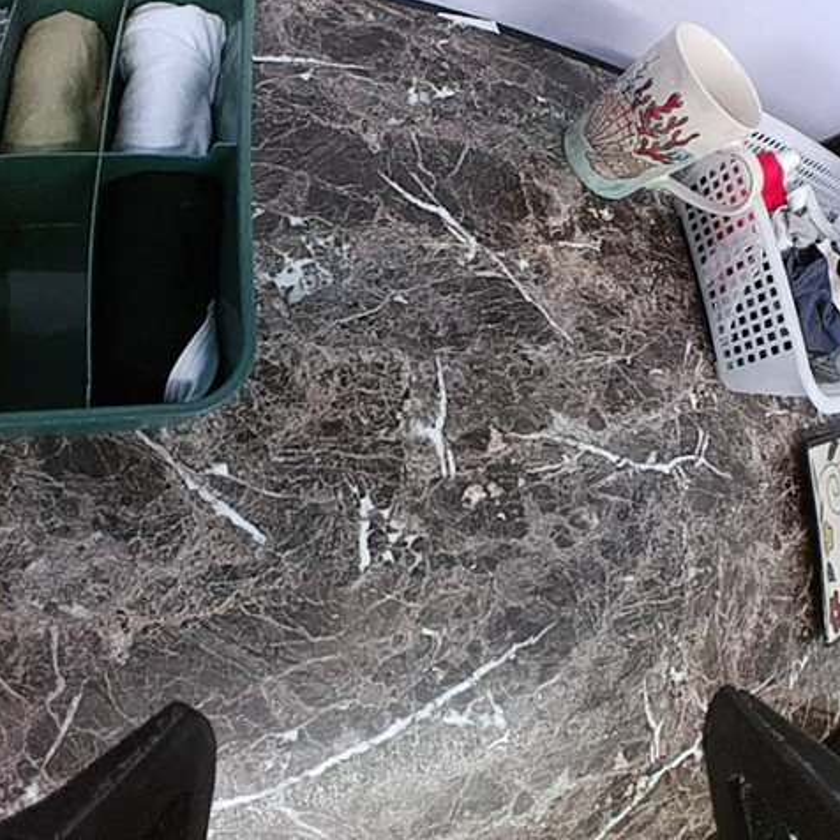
Centering the claw on the white basket seen at x=747, y=292 means moving it 230 mm to the right and 4 mm up.
Projected onto the approach axis, the distance from the fingertips to the white basket seen at x=747, y=292 comes to 369 mm.
